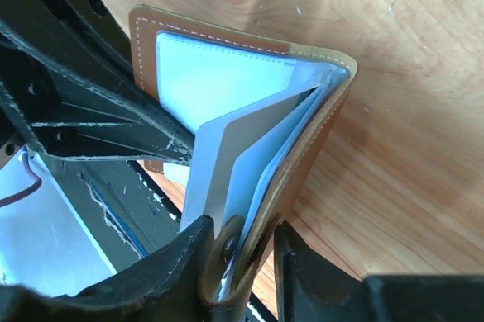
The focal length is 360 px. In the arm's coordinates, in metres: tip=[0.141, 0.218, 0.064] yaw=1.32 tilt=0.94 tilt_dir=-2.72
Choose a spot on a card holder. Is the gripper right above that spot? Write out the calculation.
Card holder: pixel (227, 78)
Where the gripper would land: (311, 200)
Offset right in the picture ≈ -0.003 m
Offset up in the picture ≈ 0.059 m
Picture right, in the arm's axes = (cos(yaw), sin(yaw)) = (cos(1.32), sin(1.32)) = (0.248, 0.969)
Picture up, in the arm's axes = (-sin(yaw), cos(yaw)) = (-0.969, 0.248)
Move = offset right × picture right + offset up × picture up = -0.003 × (0.248, 0.969) + 0.059 × (-0.969, 0.248) = (-0.058, 0.012) m
Goal = tip + move = (0.141, 0.218) + (-0.058, 0.012) = (0.083, 0.230) m
Length of the move = √((-0.058)² + 0.012²) = 0.059 m
Lined up (within 0.02 m)? 0.059 ≥ 0.02, so no
